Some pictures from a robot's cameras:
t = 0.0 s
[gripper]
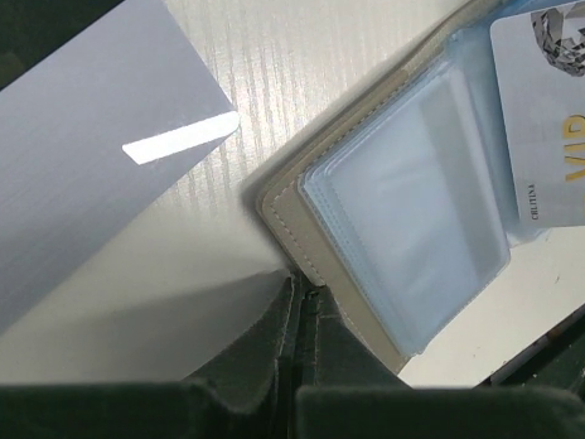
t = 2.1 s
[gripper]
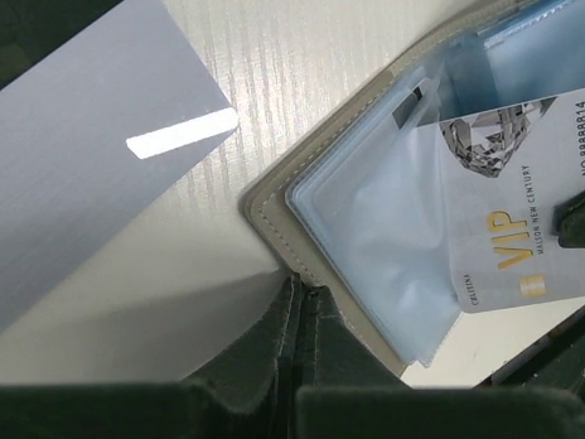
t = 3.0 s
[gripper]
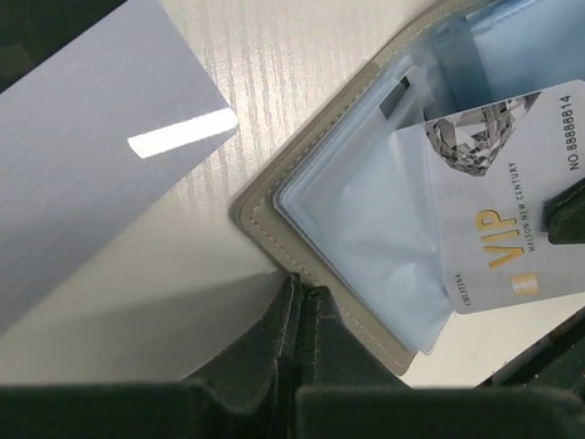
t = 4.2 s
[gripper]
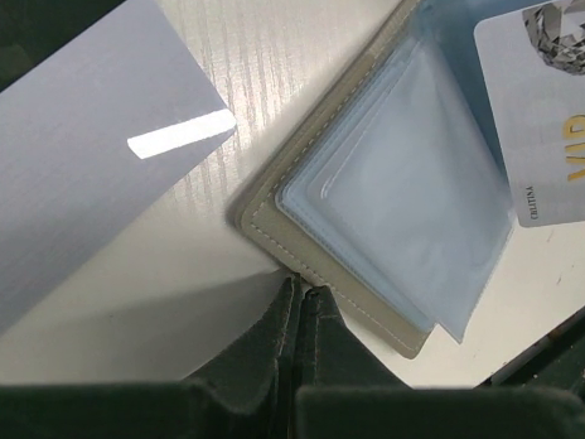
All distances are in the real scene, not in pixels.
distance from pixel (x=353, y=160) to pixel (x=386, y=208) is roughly 0.8 inches
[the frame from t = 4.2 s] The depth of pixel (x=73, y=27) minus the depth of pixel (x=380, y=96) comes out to -1.4 inches.
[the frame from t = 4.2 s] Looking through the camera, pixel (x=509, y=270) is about 8.5 inches away.
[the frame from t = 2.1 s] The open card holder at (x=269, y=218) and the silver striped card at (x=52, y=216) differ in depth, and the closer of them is the silver striped card.
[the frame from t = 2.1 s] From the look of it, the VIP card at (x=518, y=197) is 5.8 inches from the camera.
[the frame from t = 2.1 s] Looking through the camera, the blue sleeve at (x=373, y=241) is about 5.9 inches away.
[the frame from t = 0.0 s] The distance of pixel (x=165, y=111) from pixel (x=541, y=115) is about 4.5 inches.
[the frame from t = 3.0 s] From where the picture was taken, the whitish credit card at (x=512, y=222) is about 5.9 inches away.
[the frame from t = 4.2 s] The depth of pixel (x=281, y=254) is 5.5 inches.
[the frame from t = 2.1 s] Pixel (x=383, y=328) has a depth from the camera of 6.5 inches.
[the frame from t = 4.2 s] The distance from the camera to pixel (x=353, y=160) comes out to 5.4 inches.
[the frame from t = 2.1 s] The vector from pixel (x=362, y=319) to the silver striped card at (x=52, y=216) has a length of 3.8 inches.
